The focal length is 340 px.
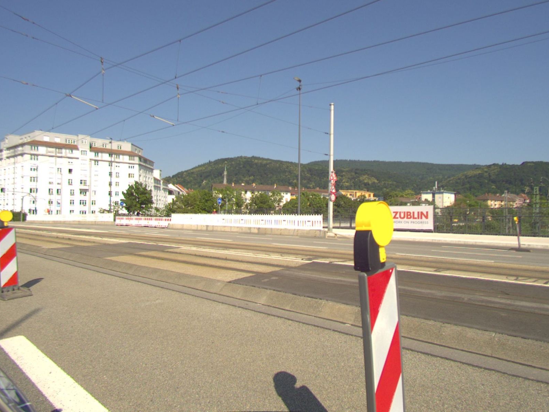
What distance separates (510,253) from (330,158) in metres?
14.3

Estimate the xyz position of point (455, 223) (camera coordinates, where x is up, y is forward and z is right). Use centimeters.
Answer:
(-120, 2471, 1292)

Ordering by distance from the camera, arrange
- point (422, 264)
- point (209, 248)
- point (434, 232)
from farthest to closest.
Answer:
point (434, 232) → point (209, 248) → point (422, 264)

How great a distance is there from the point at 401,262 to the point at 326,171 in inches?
691

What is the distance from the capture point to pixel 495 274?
7012mm

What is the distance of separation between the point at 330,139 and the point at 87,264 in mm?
20393

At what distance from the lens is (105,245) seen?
13113 millimetres

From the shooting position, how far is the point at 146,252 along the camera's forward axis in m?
10.7

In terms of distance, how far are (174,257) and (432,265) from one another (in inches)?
265

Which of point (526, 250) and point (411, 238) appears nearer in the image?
point (526, 250)

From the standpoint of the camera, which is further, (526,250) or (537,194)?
(537,194)

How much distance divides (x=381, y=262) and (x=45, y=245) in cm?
1228

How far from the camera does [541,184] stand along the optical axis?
120 feet

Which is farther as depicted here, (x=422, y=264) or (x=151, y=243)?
(x=151, y=243)

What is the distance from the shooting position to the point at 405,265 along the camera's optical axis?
8273 mm

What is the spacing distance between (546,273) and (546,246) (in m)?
12.7

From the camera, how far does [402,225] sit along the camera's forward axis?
2692cm

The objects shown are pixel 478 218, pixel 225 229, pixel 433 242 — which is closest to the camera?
pixel 433 242

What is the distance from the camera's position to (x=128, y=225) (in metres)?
39.8

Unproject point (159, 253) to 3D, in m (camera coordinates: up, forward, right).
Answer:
(-1.44, 10.67, -3.62)

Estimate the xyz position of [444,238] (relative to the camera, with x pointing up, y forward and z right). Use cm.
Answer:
(-195, 2161, 1062)

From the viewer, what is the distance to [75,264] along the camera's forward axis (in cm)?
919

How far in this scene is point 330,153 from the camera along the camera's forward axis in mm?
26028
